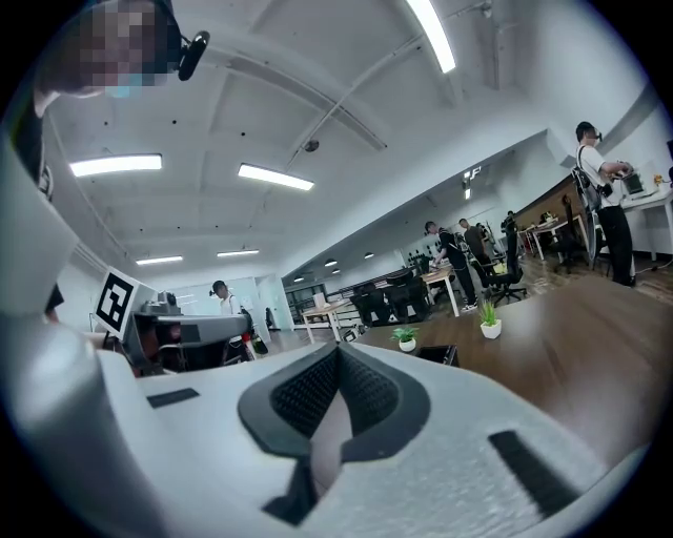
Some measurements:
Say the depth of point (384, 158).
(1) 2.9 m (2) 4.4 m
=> (1)
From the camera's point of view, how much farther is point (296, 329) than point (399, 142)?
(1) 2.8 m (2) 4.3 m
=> (1)
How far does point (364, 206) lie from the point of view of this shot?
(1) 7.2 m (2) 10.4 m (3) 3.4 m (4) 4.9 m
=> (3)
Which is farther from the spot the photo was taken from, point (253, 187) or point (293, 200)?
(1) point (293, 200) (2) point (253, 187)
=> (1)
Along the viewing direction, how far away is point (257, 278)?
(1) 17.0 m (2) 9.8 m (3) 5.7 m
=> (3)
